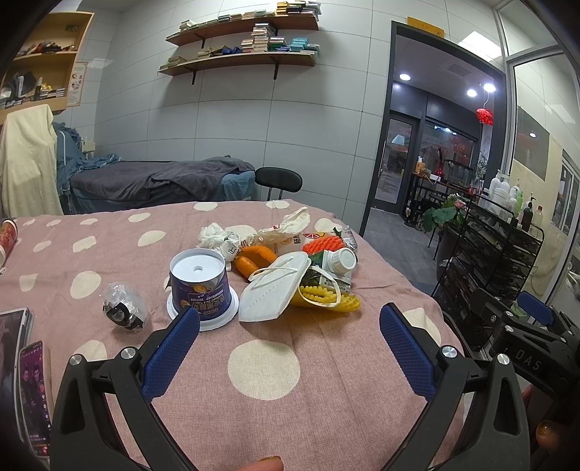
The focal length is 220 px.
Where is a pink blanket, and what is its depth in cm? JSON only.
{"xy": [335, 404], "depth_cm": 15.1}
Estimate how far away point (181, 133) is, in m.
1.504
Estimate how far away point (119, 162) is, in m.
1.622
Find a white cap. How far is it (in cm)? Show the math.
Location: (343, 260)
Opposite edges: (337, 250), (347, 271)
Apparent size = √((347 − 337)² + (271 − 250)²) = 23 px
Physical size ≈ 2.7 cm
Depth = focal length × physical size ÷ apparent size = 220 × 2.7 ÷ 23 = 25.8 cm
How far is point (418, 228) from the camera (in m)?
3.680
